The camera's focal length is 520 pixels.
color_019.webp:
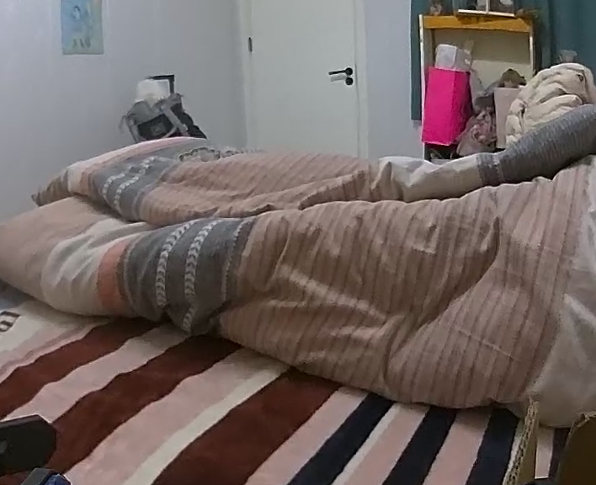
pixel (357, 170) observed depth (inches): 25
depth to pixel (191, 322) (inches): 25
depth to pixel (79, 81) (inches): 97
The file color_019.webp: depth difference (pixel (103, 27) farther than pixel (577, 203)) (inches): 82
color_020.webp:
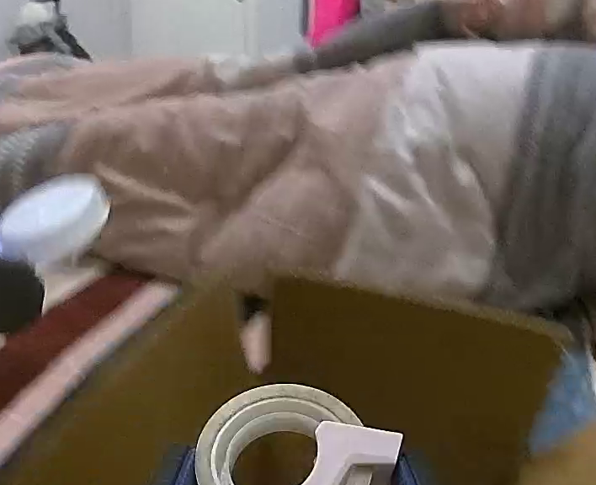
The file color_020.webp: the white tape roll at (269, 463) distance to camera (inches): 10
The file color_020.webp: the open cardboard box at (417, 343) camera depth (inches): 8
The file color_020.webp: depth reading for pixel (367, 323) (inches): 8
